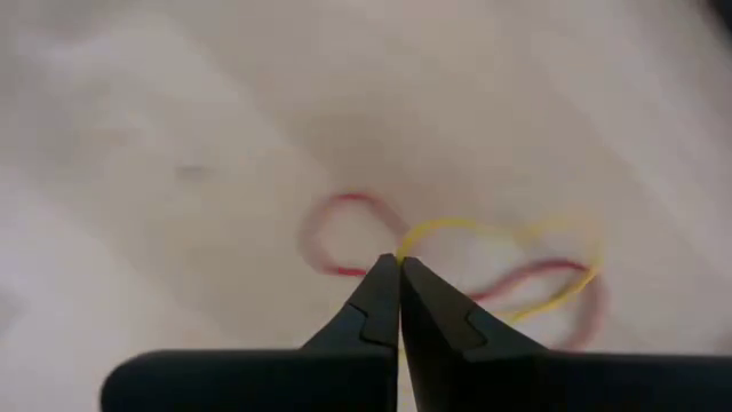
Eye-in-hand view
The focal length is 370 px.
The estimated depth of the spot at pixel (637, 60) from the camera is 15.7 centimeters.
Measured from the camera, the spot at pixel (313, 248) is 16.9 centimeters away.
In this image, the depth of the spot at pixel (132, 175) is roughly 16.0 centimeters.
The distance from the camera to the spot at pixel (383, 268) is 9.5 centimeters.
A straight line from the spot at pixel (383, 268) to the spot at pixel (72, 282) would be 15.8 centimeters long.
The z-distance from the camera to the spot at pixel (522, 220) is 17.0 centimeters.
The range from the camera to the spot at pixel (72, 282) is 16.8 centimeters.
